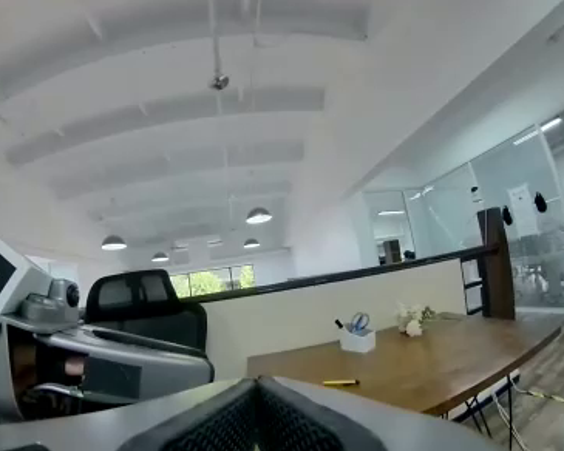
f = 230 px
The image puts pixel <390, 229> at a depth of 13.9 feet.
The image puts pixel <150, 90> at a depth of 8.7 feet.
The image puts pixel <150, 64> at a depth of 7.4 feet.
